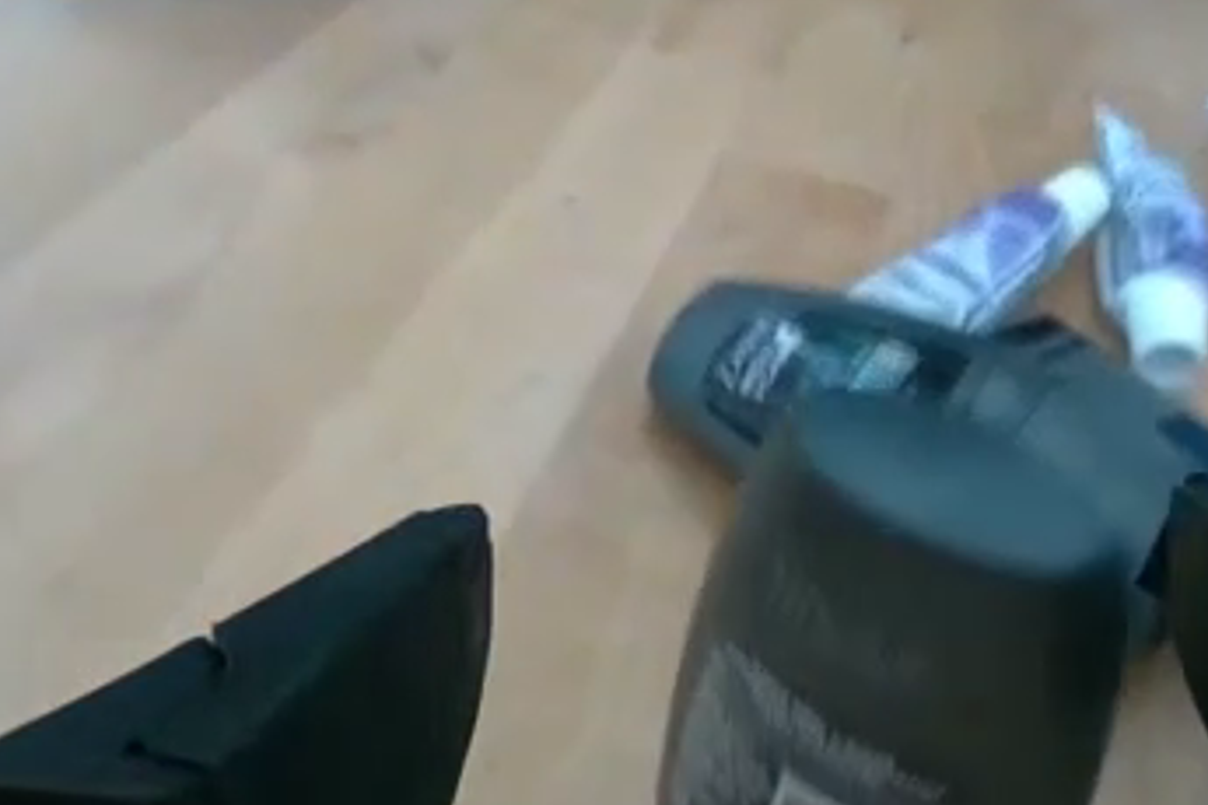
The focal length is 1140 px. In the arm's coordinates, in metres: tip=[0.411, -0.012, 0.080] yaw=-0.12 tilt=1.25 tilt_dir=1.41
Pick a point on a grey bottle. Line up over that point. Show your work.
Grey bottle: pixel (901, 614)
Spot straight below the gripper: (821, 528)
Gap right in the picture ≈ 0.002 m
Gap up in the picture ≈ -0.020 m
Picture right, in the arm's axes = (cos(yaw), sin(yaw)) = (cos(-0.12), sin(-0.12)) = (0.993, -0.120)
Picture up, in the arm's axes = (-sin(yaw), cos(yaw)) = (0.120, 0.993)
Move = gap right * picture right + gap up * picture up = 0.002 * (0.993, -0.120) + (-0.020) * (0.120, 0.993) = (0.000, -0.020) m
New position = tip + move = (0.411, -0.012) + (0.000, -0.020) = (0.411, -0.032) m
Distance to move = sqrt(0.000^2 + (-0.020)^2) = 0.02000 m
Lined up before the move (within 0.02 m)? 0.02000 >= 0.02, so no
